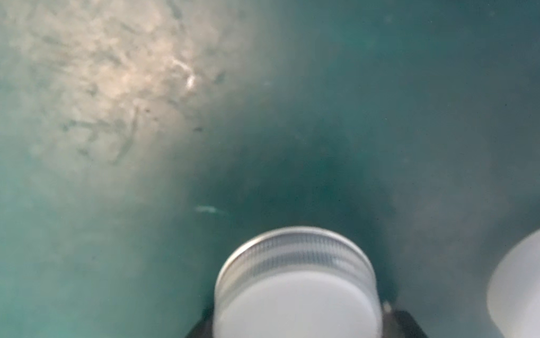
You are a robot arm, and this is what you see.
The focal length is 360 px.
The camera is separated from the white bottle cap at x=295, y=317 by 8 centimetres.
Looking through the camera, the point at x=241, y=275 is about 8 centimetres away.
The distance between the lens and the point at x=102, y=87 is 7 centimetres.
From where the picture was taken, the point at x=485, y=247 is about 9 centimetres away.
